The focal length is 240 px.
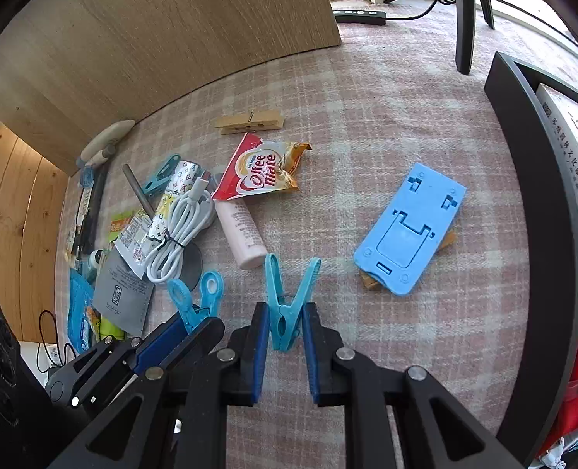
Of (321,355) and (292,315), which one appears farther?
(292,315)

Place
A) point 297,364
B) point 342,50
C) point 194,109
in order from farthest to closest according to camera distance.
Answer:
point 194,109, point 342,50, point 297,364

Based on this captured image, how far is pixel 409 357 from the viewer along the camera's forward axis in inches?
4.31

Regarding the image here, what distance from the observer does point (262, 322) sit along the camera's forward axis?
92 mm

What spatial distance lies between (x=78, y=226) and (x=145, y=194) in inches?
7.27

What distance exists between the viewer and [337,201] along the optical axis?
143 millimetres

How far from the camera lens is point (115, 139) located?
0.244 meters

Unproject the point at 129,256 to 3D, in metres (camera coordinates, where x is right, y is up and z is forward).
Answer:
(-0.138, -0.017, 0.173)

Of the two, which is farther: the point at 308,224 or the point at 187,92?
the point at 187,92

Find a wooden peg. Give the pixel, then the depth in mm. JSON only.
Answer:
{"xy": [250, 121], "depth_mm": 167}

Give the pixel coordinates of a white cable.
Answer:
(180,229)

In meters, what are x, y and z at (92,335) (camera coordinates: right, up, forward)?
(-0.228, -0.113, 0.186)

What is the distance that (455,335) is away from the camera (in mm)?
102

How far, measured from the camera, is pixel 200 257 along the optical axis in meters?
0.168

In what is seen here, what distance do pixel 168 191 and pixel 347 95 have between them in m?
0.155

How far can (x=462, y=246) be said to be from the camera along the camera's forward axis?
0.112 metres

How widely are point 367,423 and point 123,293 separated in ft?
0.684

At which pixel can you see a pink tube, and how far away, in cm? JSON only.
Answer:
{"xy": [242, 233], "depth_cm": 14.0}

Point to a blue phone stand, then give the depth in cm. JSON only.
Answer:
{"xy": [409, 229], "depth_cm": 11.2}

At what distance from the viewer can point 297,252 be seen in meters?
0.145

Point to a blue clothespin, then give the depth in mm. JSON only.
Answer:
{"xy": [285, 313], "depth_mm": 106}

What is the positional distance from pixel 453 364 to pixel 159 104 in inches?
14.77

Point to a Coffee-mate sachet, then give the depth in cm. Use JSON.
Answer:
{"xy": [260, 169], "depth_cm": 14.7}
